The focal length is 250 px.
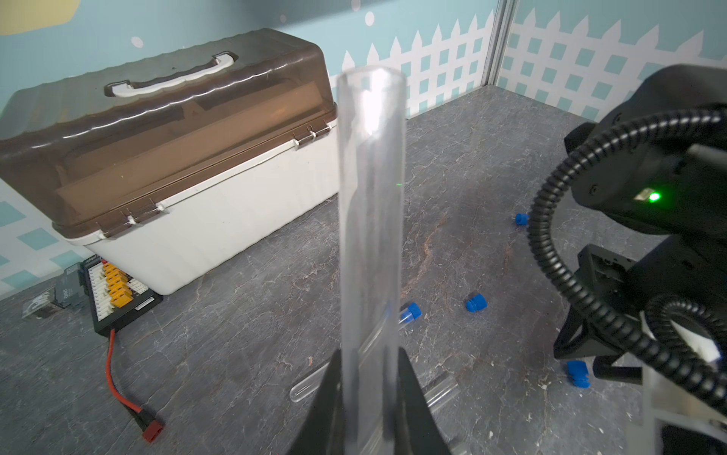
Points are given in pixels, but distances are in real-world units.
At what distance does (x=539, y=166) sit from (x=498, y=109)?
226 millimetres

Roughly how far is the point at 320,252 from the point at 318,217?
2.81 inches

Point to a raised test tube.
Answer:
[372, 220]

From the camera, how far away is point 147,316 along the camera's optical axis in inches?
13.04

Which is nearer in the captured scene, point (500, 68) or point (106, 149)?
point (106, 149)

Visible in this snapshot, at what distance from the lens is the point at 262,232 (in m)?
0.387

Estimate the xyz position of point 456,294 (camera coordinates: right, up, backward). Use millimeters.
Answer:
(111, -87, -320)

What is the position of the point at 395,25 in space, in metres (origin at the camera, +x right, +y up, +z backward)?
(0.057, 0.380, -0.528)

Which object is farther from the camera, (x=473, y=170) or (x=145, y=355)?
(x=473, y=170)

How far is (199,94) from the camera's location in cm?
25.7

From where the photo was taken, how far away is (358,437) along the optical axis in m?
0.059

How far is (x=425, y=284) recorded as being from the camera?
33.1cm

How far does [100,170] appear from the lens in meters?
0.237

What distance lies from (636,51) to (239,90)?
2.428ft

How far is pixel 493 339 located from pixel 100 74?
535 mm

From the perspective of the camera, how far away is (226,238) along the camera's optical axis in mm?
349

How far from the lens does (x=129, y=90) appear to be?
10.05 inches

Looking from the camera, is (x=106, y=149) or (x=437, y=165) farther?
(x=437, y=165)
